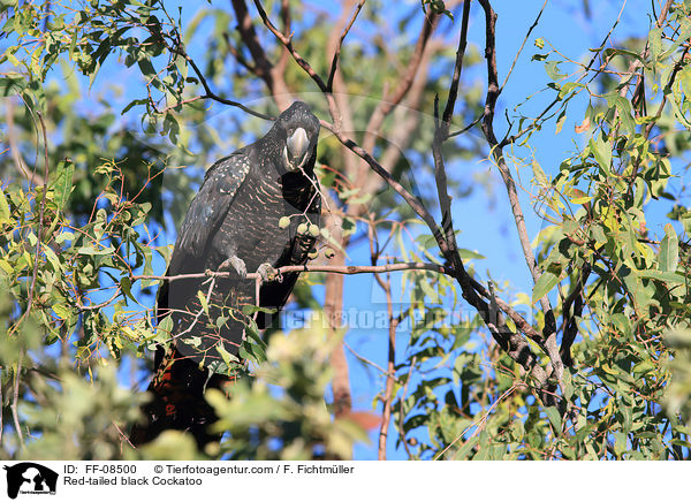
How far from the camera would you say the spot at pixel (196, 393) is? About 1.46 meters
How far into the scene is the green leaf at (63, 182), counting from the camera? About 1.28 meters
Tell me how far into the scene the spot at pixel (389, 208) sits, measured from the camera. About 1.53 meters
depth of the spot at pixel (648, 362) About 1.17 meters
Find the depth of the spot at pixel (151, 333). About 1.28 meters
How much distance lies between the green leaf at (63, 182) and the spot at pixel (196, 393), point to point? About 0.41 meters
